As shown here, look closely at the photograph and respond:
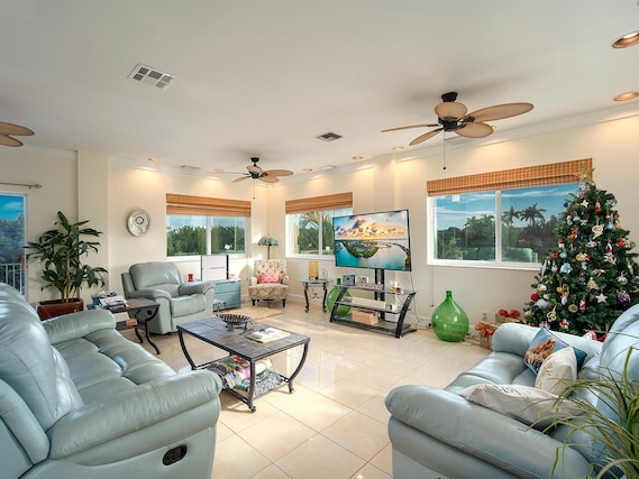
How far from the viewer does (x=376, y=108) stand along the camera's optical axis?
3304mm

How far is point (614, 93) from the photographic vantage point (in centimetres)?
312

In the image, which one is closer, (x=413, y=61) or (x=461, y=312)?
(x=413, y=61)

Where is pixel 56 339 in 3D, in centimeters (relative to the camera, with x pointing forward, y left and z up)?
(249, 213, -81)

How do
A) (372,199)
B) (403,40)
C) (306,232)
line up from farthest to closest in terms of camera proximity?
(306,232)
(372,199)
(403,40)

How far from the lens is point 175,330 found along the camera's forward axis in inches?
173

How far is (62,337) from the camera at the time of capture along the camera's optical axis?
2.51 meters

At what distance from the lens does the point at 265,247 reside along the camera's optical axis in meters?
7.16

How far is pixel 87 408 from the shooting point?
1332mm

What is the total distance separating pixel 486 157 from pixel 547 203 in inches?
36.2

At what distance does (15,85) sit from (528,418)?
4192 millimetres

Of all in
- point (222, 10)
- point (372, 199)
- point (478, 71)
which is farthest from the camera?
point (372, 199)

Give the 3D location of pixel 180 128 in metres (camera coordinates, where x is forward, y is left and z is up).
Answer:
(3.74, 1.67, 1.33)

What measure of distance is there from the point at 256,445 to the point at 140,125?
11.5 feet

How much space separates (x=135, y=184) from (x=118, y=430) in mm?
4870

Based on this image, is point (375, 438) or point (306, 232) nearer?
point (375, 438)

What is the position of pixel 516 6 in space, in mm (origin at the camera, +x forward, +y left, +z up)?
(1917, -1147, 1368)

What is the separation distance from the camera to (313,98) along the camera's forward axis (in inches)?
119

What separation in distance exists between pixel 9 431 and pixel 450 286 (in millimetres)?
4694

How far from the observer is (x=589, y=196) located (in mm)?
3146

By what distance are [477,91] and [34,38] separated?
11.4 feet

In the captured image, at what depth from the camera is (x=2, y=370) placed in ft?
3.67

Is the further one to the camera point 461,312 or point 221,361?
point 461,312
